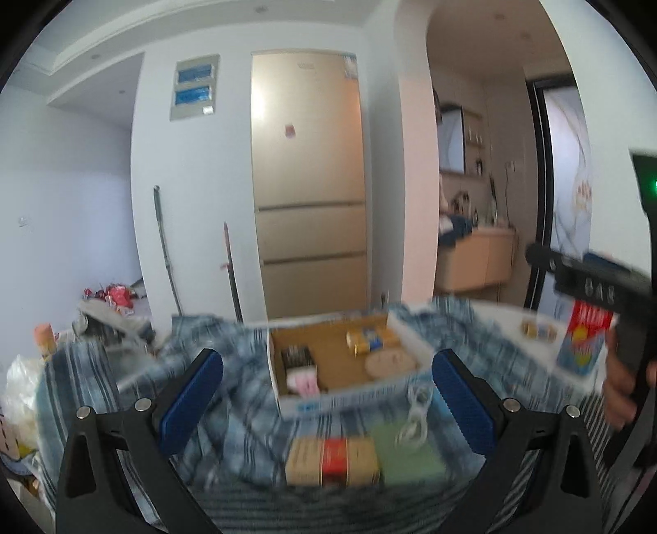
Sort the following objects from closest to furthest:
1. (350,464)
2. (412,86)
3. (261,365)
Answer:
(350,464), (261,365), (412,86)

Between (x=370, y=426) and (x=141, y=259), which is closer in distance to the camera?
(x=370, y=426)

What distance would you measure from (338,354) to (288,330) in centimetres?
10.1

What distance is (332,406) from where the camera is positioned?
0.30 m

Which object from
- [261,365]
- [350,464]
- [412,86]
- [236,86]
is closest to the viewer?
[350,464]

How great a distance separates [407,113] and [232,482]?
157.5cm

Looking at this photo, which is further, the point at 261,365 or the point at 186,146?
the point at 186,146

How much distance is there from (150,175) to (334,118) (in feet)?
4.20

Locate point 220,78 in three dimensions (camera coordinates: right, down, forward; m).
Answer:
(-0.735, -1.359, 1.204)

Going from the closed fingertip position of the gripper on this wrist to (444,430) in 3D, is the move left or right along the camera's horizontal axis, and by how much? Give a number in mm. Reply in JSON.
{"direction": "right", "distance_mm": 149}

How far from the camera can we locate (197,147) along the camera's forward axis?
1339 millimetres

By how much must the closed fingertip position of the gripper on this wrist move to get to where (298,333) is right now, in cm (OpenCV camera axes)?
(-5.6, 7.0, 33.0)

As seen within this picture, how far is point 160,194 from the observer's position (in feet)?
4.49

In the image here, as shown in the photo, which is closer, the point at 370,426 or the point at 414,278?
the point at 370,426

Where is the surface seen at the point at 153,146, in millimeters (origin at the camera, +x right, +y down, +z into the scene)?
(-1197, -891, 1246)

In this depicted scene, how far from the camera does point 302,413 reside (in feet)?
0.96

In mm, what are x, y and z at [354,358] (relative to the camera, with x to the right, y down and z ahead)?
(46, 142, 422)

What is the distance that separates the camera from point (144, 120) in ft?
3.79

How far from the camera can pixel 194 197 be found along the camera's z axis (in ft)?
4.72

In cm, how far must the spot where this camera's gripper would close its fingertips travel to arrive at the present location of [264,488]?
18.7

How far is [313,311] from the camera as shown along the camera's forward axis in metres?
1.29

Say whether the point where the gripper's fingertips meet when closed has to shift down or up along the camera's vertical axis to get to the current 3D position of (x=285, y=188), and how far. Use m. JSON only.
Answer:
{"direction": "up", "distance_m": 0.434}

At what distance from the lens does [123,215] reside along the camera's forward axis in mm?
2555

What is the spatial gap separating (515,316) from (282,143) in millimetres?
1104

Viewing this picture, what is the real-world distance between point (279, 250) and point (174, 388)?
3.649 feet

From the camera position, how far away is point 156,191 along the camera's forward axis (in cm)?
133.9

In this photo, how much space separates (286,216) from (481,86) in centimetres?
232.5
